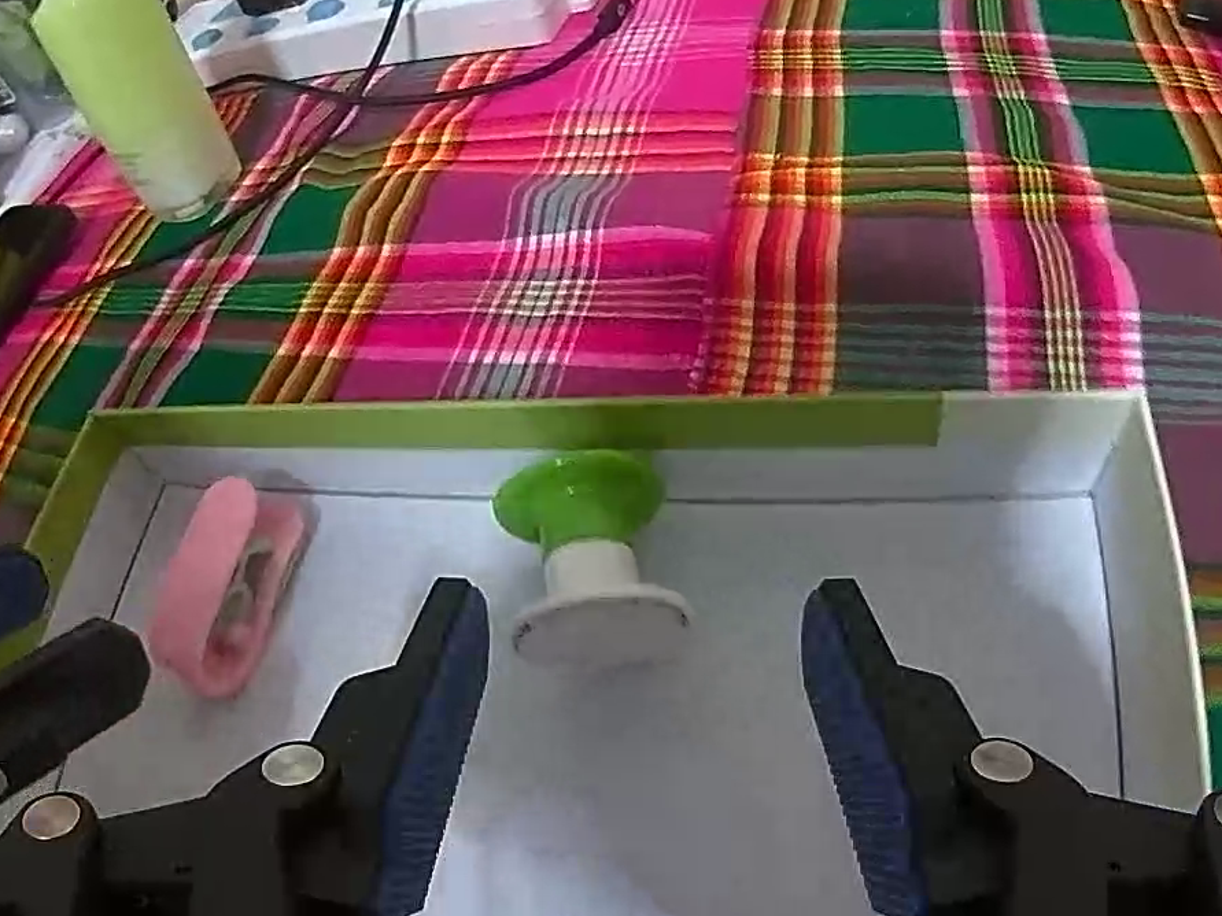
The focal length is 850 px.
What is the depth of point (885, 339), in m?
0.193
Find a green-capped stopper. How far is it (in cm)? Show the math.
Pixel: (601, 494)
Opposite edges: (494, 511), (663, 490)
Size in the image = sqrt((663 - 494)^2 + (511 - 490)^2) = 170 px
True size ≈ 3.2 cm
Depth = focal length * true size / size in the image = 850 * 3.2 / 170 = 16.0 cm
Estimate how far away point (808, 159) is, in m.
0.239
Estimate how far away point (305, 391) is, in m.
0.223
